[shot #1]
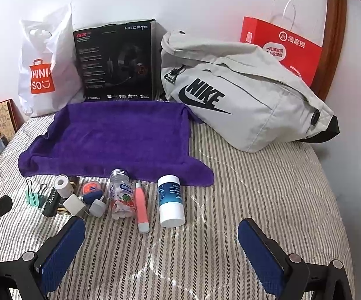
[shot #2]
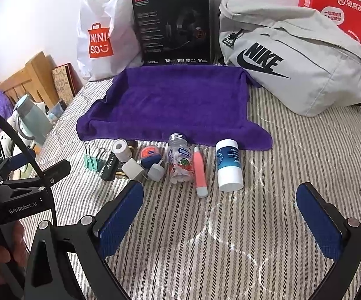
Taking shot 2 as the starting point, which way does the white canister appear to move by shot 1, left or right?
Left
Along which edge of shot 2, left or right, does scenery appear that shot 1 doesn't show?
Left
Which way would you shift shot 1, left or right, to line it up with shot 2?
Right
